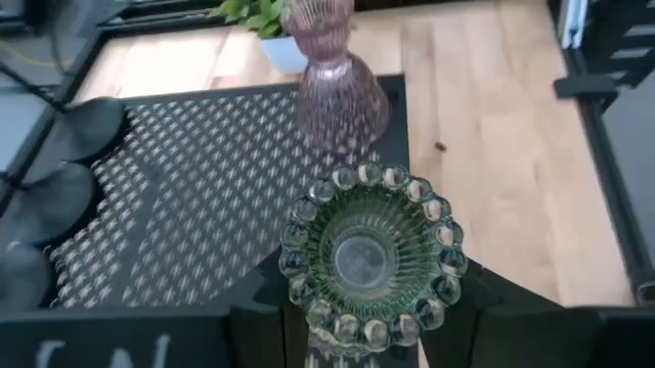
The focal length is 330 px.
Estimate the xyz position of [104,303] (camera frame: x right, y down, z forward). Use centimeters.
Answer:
(-14.4, 7.4, 21.0)

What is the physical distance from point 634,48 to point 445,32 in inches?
11.95

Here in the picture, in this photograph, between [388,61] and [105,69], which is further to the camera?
[105,69]

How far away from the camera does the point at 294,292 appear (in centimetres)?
6.9

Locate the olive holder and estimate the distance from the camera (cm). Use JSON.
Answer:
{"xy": [370, 255], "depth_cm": 6.8}

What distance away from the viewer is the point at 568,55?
0.400 m

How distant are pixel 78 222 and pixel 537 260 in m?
0.383

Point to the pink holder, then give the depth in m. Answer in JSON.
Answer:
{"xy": [336, 87], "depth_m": 0.204}

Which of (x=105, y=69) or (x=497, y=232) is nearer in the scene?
(x=497, y=232)

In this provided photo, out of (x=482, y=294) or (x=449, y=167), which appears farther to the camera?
(x=449, y=167)

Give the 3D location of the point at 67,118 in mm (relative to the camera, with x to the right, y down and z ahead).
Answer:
(-213, -56, 266)

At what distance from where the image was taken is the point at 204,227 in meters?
0.224

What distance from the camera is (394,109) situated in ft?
0.791

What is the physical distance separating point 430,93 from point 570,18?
18.9 cm

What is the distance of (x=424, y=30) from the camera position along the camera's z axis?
465mm

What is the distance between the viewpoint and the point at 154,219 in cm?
23.4

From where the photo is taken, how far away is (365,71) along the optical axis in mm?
217

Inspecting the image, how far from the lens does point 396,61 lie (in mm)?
447

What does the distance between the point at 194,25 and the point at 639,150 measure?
0.639 meters
